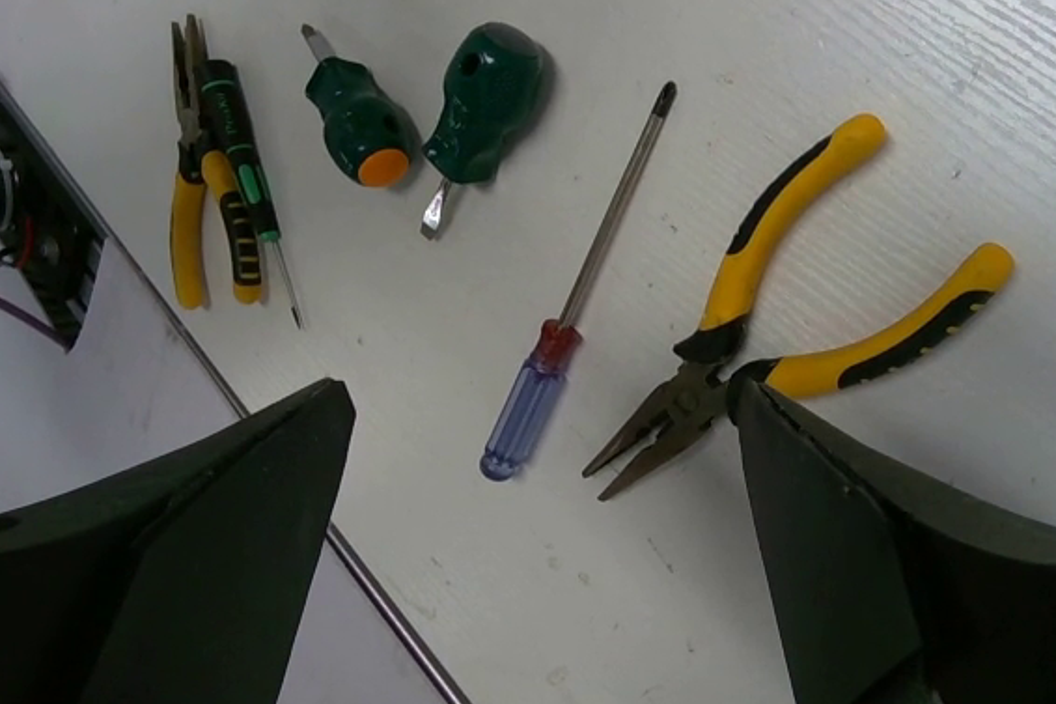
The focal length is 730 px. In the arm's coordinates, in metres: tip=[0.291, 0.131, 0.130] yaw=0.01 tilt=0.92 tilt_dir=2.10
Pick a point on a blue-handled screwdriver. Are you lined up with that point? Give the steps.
Blue-handled screwdriver: at (530, 404)
Where the gripper would land if lowered vertically: (739, 334)
Error right in the image ≈ -0.086 m
Error up in the image ≈ -0.035 m
Image right, in the arm's axes = (cos(yaw), sin(yaw)) = (cos(0.01), sin(0.01)) = (1.000, 0.010)
Image up, in the arm's axes = (-sin(yaw), cos(yaw)) = (-0.010, 1.000)
Move = error right × image right + error up × image up = -0.086 × (1.000, 0.010) + (-0.035) × (-0.010, 1.000) = (-0.086, -0.036) m
New position = tip + move = (0.291, 0.131) + (-0.086, -0.036) = (0.205, 0.095) m
Length of the move = √((-0.086)² + (-0.036)²) = 0.093 m
Lined up (within 0.02 m)? 0.093 ≥ 0.02, so no
